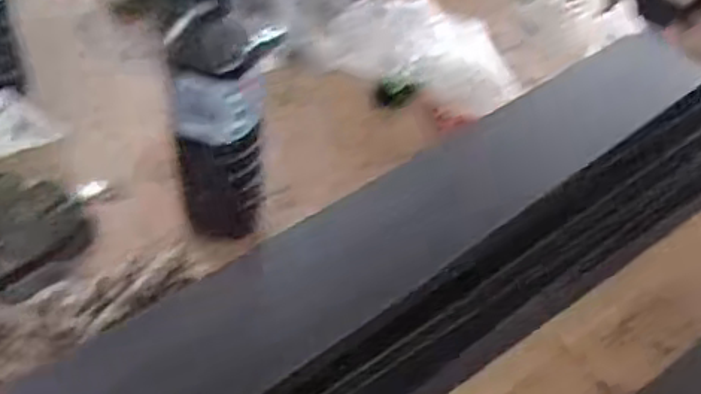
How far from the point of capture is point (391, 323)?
48.7 cm

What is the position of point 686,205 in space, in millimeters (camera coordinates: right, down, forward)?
(286, 7, 693)

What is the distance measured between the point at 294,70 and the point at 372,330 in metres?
0.421

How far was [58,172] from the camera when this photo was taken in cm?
72.3

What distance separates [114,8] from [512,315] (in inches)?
23.56

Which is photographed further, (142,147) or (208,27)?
(142,147)

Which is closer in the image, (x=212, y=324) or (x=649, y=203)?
(x=212, y=324)

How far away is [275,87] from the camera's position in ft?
2.720

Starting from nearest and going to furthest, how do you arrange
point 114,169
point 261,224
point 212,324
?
point 212,324, point 261,224, point 114,169

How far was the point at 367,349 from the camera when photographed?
479 mm

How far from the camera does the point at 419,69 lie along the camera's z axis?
0.790 metres

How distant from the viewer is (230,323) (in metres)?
0.497

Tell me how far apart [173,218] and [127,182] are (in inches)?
2.84

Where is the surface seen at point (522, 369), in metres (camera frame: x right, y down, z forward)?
(0.125, 0.125, 0.593)

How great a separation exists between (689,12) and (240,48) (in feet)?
5.701

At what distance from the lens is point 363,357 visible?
47.8 centimetres

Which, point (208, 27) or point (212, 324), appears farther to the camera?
point (208, 27)

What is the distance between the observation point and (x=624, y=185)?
0.645 metres

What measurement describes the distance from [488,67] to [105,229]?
37.3 cm

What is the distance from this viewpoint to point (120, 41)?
0.906 metres

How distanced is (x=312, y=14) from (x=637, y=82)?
1.105 feet

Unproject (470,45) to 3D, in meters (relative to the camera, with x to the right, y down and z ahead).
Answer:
(0.113, -0.141, 0.786)

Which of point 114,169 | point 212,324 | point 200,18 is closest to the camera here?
point 212,324
